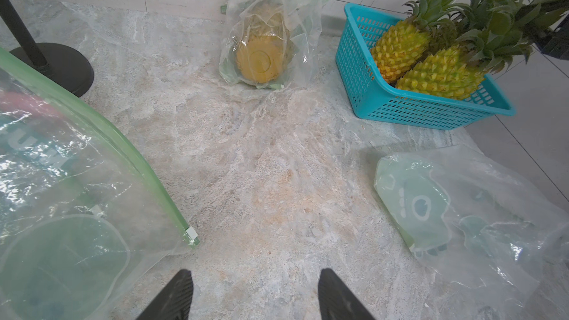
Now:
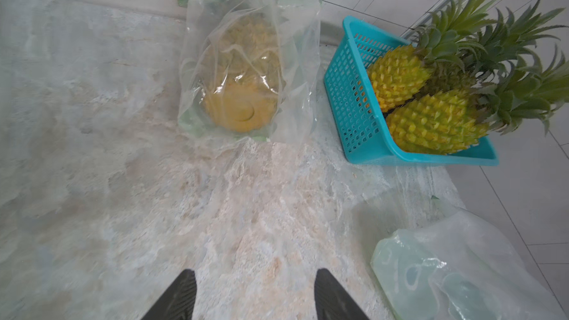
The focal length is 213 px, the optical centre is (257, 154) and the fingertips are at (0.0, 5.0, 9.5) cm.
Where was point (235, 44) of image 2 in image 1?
[255, 13]
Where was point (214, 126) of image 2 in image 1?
[244, 79]
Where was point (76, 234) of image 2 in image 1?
[158, 131]
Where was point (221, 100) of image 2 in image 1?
[247, 51]
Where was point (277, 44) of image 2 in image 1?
[282, 8]
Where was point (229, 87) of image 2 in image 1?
[252, 41]
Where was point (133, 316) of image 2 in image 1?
[189, 179]
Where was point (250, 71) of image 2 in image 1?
[266, 27]
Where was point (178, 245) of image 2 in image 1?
[217, 148]
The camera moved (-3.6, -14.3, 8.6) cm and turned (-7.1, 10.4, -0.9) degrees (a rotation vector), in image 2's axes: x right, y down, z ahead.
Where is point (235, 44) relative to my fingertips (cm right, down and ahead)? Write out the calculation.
Same point in image 1: (255, 13)
Lens distortion: small, but non-square pixels can throw off triangulation
Depth ~ 21.7 cm
Right of the camera ~ -2.2 cm
Down from the camera ~ -10.5 cm
From the fingertips = (right, down, depth) - fingertips = (-2.2, -10.5, 21.7) - (0.0, 5.0, 9.5) = (-2.2, -15.5, 12.2) cm
Between the fingers? no
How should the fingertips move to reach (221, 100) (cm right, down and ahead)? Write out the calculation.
Same point in image 1: (247, 51)
Lens distortion: small, but non-square pixels can throw off triangulation
Depth ~ 22.6 cm
Right of the camera ~ -3.8 cm
Down from the camera ~ -5.3 cm
From the fingertips = (right, down, depth) - fingertips = (-3.8, -5.3, 22.6) - (0.0, 5.0, 9.5) = (-3.8, -10.3, 13.1) cm
Between the fingers? no
